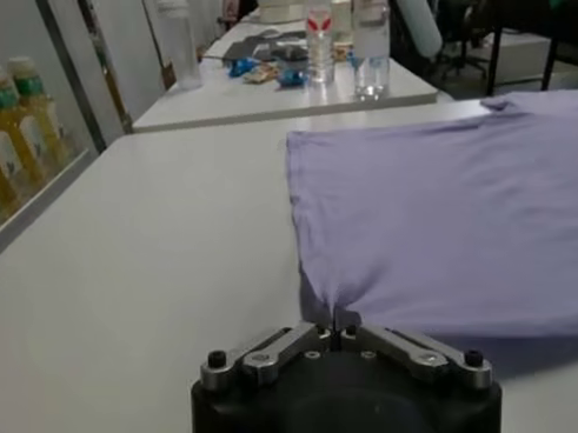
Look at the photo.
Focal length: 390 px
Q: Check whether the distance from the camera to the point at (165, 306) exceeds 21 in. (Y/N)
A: N
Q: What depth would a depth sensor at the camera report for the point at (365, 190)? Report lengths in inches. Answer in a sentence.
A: I'd say 17.1 in.
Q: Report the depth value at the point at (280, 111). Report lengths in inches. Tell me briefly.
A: About 28.8 in from the camera.
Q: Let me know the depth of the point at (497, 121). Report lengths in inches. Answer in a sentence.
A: It's 22.0 in away.
